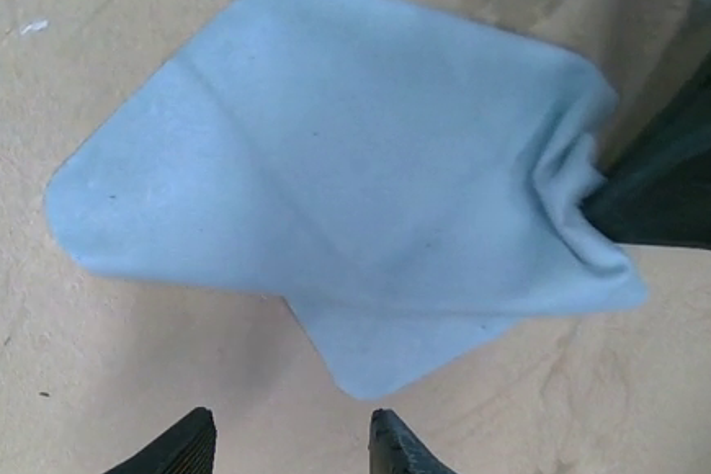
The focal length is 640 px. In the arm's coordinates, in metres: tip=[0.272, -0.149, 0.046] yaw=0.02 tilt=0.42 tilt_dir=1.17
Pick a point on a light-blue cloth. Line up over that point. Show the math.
Light-blue cloth: pixel (365, 156)
Spot straight below the gripper: (276, 357)
Gap right in the image ≈ 0.023 m
Gap up in the image ≈ 0.055 m
Image right, in the arm's axes = (cos(yaw), sin(yaw)) = (cos(0.02), sin(0.02)) = (1.000, 0.020)
Image up, in the arm's axes = (-sin(yaw), cos(yaw)) = (-0.020, 1.000)
Move = gap right * image right + gap up * image up = 0.023 * (1.000, 0.020) + 0.055 * (-0.020, 1.000) = (0.022, 0.055) m
Goal = tip + move = (0.272, -0.149) + (0.022, 0.055) = (0.294, -0.094) m
Length of the move = sqrt(0.022^2 + 0.055^2) = 0.059 m
Lined up before the move (within 0.02 m)? 0.059 >= 0.02, so no
